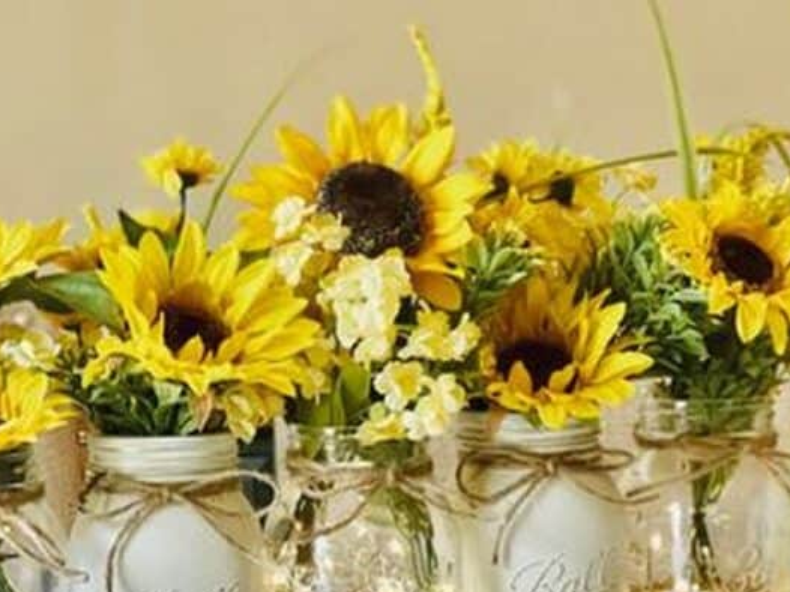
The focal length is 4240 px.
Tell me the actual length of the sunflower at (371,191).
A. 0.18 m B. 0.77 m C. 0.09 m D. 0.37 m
C. 0.09 m
